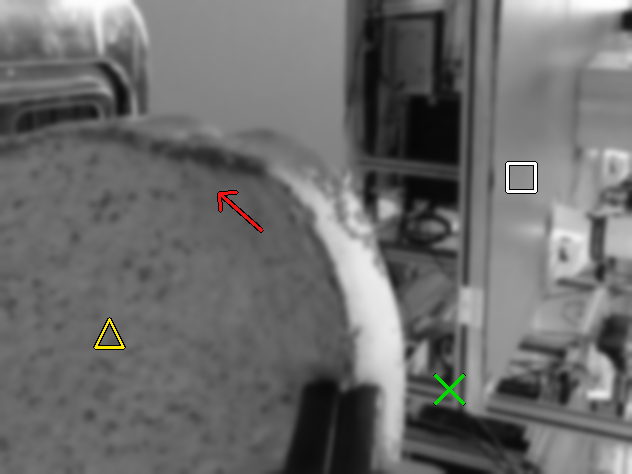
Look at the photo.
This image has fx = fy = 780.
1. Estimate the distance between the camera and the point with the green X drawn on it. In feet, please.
Maybe 6 ft.
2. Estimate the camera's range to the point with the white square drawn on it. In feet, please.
The camera is 6 ft from the point with the white square drawn on it.
